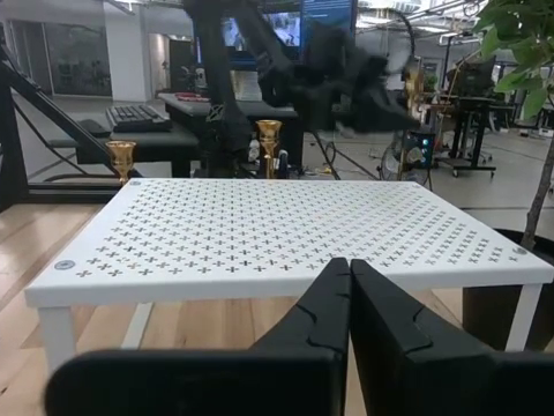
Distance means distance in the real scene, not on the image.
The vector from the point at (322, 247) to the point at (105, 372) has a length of 21.4 centimetres.
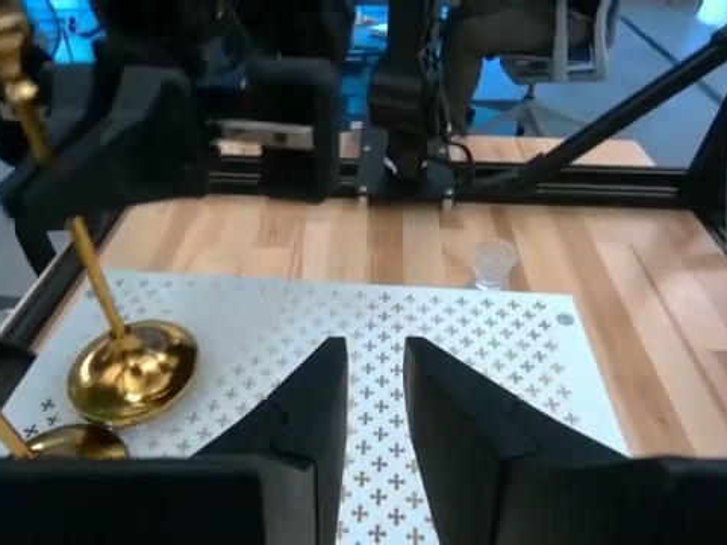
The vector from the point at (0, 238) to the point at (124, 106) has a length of 229.9 centimetres.
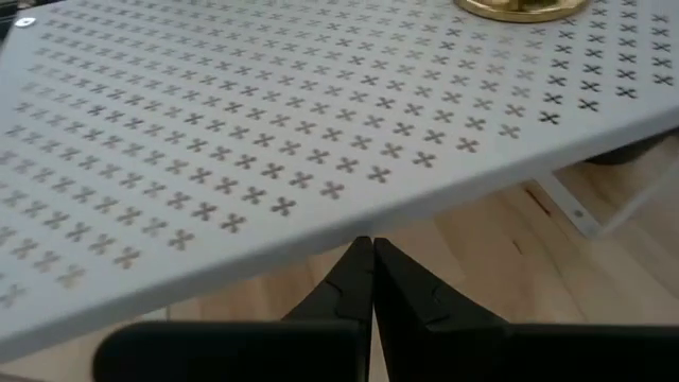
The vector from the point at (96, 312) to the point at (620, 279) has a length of 28.1 centimetres.
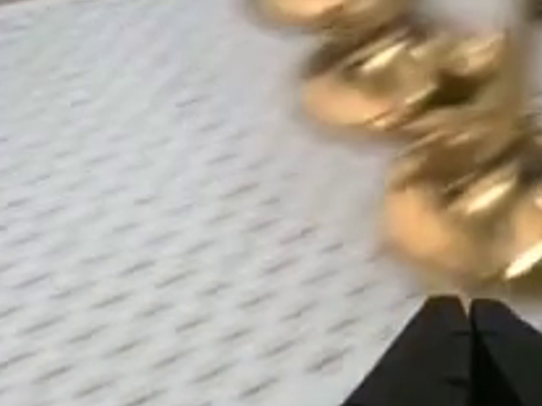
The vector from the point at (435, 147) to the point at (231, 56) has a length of 8.8 centimetres.
